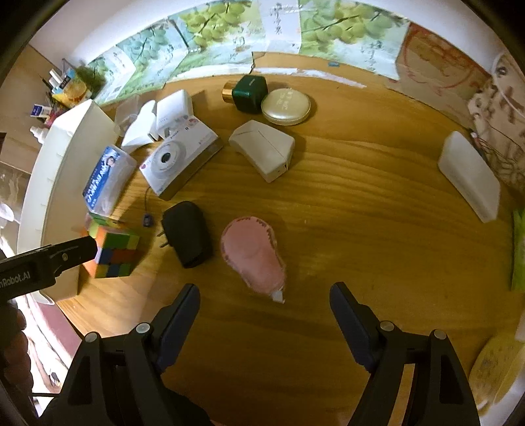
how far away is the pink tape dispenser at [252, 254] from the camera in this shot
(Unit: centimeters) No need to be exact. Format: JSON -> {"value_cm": 17}
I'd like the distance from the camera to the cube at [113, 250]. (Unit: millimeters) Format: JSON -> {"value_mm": 165}
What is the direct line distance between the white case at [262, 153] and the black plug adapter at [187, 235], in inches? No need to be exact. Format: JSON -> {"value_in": 4}
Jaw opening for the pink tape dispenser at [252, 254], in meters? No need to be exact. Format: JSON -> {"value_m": 0.04}
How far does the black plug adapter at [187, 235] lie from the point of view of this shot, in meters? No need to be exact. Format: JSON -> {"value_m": 0.17}
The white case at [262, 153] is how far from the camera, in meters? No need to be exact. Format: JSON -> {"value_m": 0.17}
